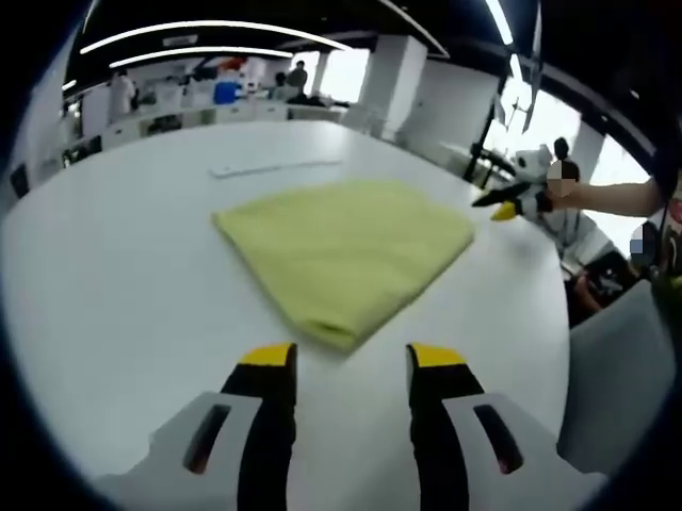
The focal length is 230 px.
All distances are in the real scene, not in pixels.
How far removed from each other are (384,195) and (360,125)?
95.66 inches

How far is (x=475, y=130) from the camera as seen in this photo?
3.592 metres

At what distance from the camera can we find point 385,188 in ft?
1.337

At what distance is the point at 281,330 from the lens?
15.4 centimetres

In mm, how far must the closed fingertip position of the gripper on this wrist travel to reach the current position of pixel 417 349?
41

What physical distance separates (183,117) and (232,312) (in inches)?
194.97

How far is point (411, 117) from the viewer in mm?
4347

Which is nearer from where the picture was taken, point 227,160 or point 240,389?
point 240,389

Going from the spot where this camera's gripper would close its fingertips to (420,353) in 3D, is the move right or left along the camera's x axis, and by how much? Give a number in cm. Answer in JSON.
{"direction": "right", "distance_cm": 3.9}

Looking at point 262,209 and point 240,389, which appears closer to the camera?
point 240,389

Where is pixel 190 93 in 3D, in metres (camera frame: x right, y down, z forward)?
(-1.489, -1.465, 1.317)

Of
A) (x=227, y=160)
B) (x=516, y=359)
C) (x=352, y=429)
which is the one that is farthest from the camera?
(x=227, y=160)

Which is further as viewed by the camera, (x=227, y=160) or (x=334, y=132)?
(x=334, y=132)

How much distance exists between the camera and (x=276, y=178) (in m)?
0.362

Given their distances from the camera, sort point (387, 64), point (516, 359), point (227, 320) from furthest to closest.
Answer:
point (387, 64) → point (516, 359) → point (227, 320)

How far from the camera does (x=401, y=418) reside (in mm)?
117

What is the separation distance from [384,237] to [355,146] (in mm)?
534

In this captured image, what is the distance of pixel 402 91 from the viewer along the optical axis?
3.452m

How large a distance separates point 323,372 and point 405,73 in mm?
4719

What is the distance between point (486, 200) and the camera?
14.98 inches

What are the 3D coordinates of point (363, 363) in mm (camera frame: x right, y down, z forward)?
(10, 81, 147)

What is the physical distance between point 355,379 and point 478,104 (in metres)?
5.126

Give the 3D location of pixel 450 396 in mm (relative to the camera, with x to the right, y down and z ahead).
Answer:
(39, 57, 68)

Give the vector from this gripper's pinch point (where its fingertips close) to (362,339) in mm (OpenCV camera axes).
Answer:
(12, 17, 39)

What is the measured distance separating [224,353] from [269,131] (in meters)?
0.751

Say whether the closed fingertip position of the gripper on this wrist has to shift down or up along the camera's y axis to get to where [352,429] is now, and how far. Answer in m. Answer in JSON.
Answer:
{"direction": "down", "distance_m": 0.059}

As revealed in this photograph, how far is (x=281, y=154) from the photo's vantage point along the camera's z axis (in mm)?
471
